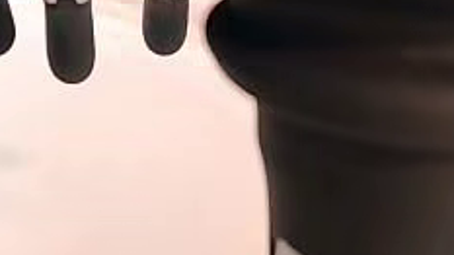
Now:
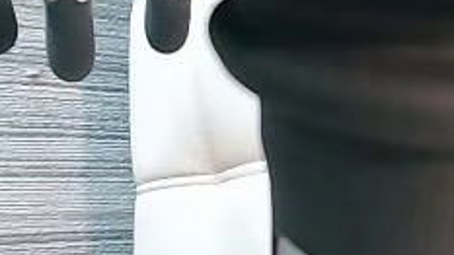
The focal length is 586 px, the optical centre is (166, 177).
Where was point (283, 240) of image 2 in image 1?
on the gripper
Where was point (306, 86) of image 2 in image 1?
on the gripper
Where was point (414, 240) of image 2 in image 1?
on the gripper
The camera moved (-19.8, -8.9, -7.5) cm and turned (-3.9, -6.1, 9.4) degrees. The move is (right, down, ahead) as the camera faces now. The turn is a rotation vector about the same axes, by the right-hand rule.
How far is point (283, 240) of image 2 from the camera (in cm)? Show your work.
Same point in image 1: it moves with the camera, so can't triangulate
Depth by eye ~ 7.2 cm
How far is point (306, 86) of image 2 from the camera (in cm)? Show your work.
Same point in image 1: it moves with the camera, so can't triangulate
Depth by eye ~ 5.9 cm
